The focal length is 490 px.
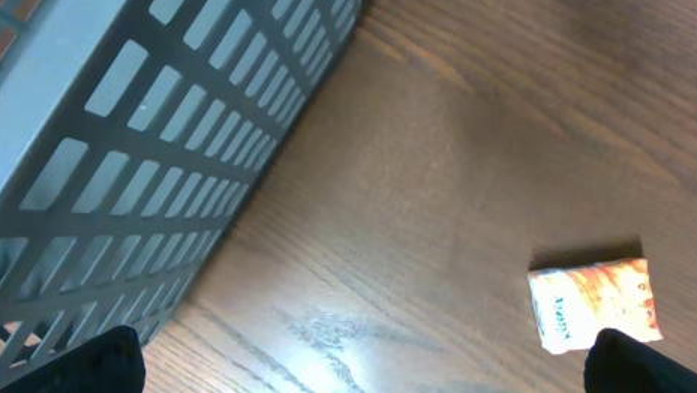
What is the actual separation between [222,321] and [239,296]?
0.024 m

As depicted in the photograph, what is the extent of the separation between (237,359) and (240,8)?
0.277m

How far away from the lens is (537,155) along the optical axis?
1.172ft

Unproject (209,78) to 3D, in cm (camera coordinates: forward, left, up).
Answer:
(20.6, 5.9, 5.0)

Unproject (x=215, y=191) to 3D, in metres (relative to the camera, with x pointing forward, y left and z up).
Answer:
(0.301, 0.082, 0.003)

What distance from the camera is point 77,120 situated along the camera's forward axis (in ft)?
0.472

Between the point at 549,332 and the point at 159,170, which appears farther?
the point at 549,332

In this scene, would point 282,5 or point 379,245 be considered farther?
point 379,245

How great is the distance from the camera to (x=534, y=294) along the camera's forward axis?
328 millimetres

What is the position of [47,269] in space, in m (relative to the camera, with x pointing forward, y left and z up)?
(0.185, 0.113, -0.027)

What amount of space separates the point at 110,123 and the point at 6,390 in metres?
0.112

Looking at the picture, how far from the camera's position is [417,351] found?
359mm

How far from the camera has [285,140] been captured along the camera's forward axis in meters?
0.390

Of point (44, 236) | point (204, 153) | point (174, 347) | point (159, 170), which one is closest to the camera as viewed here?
point (44, 236)

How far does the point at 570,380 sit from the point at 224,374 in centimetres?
25.6

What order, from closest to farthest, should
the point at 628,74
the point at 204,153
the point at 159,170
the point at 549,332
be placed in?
1. the point at 159,170
2. the point at 204,153
3. the point at 549,332
4. the point at 628,74

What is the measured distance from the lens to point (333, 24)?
0.317 meters

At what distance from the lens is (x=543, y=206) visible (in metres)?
0.353

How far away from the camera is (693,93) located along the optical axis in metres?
0.343

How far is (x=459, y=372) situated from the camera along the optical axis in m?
0.353

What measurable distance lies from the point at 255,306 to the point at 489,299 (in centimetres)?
17.7

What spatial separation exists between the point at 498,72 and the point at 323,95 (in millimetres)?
137

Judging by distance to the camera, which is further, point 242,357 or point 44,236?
point 242,357
